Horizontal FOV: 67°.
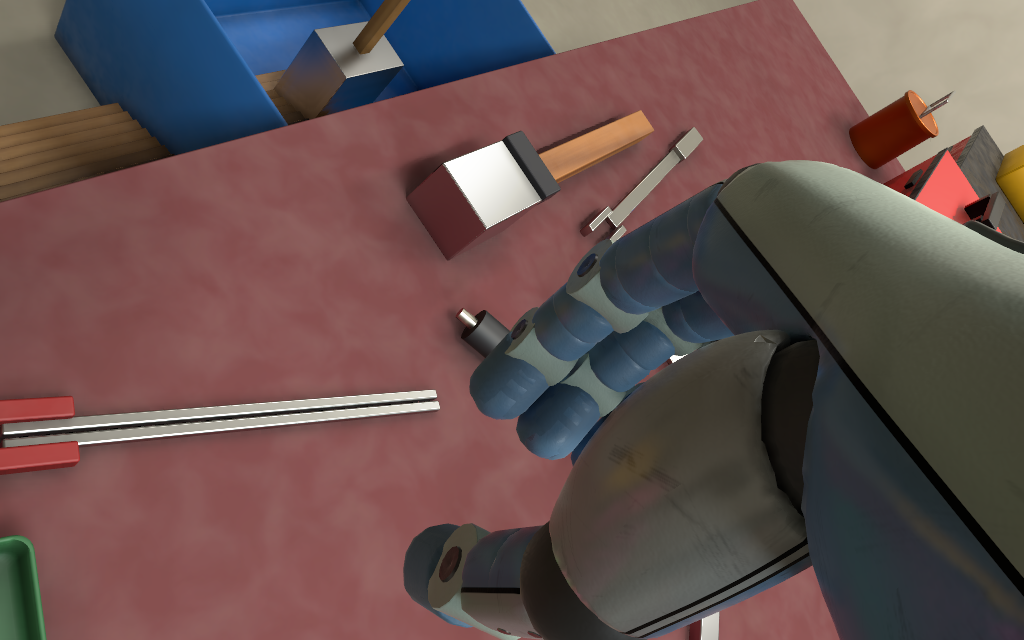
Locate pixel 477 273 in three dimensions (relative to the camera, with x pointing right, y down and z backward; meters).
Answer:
(-0.036, -0.048, -0.801)

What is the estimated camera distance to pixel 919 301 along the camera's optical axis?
67 millimetres

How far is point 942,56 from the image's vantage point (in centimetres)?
413.9

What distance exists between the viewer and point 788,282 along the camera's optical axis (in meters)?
0.085

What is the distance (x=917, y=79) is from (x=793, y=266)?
4.875 metres

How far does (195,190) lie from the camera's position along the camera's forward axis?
633 millimetres

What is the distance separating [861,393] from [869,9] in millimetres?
4903

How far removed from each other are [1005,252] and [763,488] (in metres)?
0.032

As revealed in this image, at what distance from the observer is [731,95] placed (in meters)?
1.406

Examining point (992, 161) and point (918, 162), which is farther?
point (918, 162)

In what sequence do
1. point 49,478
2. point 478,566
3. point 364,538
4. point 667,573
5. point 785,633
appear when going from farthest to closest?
point 785,633
point 364,538
point 49,478
point 478,566
point 667,573

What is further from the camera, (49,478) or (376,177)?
(376,177)

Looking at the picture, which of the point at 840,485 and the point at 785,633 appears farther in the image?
the point at 785,633

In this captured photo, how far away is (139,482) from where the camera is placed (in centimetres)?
51.7

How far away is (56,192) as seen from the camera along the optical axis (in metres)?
0.561

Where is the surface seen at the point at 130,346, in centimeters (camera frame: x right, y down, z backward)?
(-26.9, 1.9, -54.9)

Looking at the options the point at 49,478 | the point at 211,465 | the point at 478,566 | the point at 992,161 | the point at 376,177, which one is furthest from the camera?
the point at 992,161

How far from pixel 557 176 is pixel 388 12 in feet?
2.763

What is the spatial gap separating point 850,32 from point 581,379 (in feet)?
15.914

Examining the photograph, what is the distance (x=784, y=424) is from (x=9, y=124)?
5.199 ft

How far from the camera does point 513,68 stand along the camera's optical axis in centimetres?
99.7

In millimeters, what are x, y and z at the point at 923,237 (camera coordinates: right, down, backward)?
(41, -8, -78)

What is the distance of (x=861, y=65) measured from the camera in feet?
14.342
